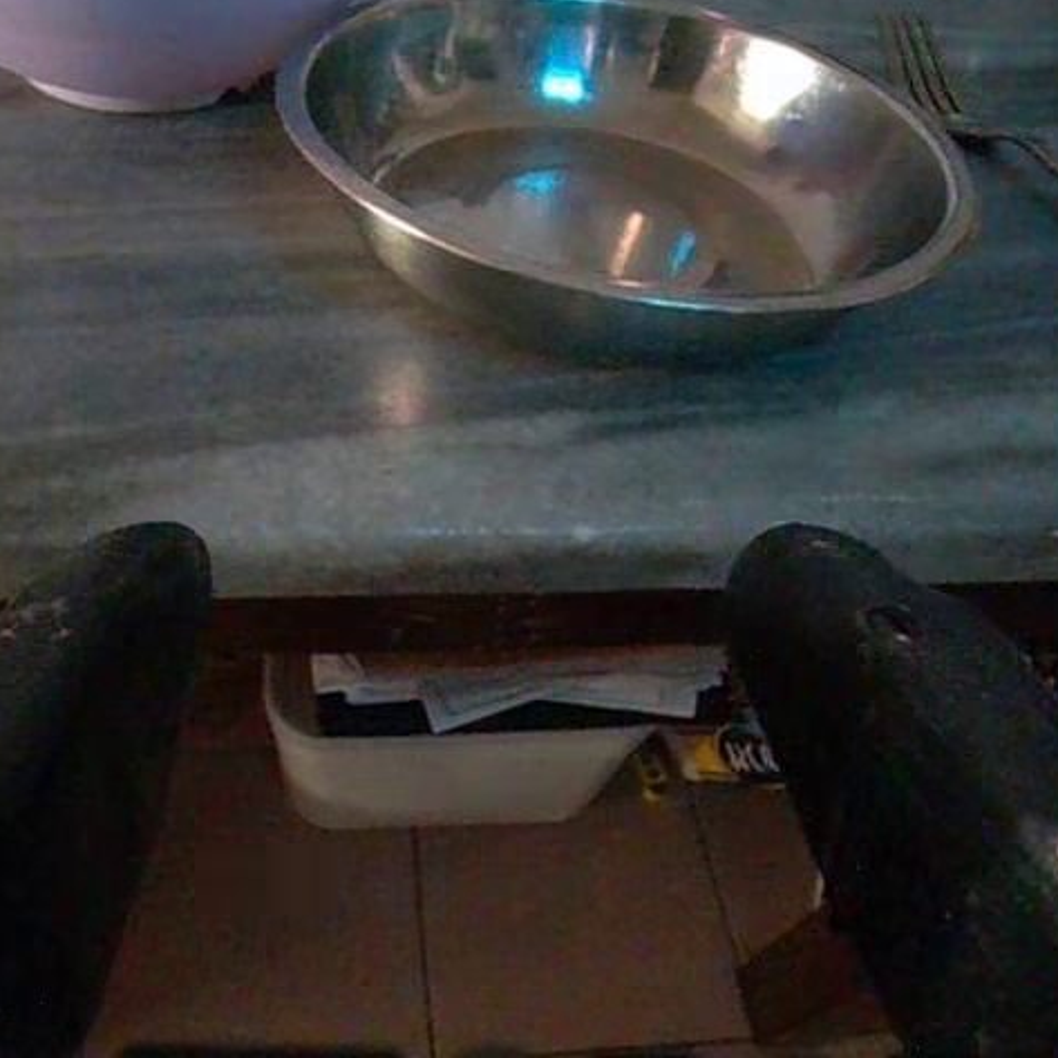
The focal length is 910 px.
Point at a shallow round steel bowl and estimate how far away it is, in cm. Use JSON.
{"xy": [622, 166], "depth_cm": 23.4}
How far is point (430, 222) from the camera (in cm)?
16.4
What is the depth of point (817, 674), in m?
0.078
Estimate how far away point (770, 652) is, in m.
0.088
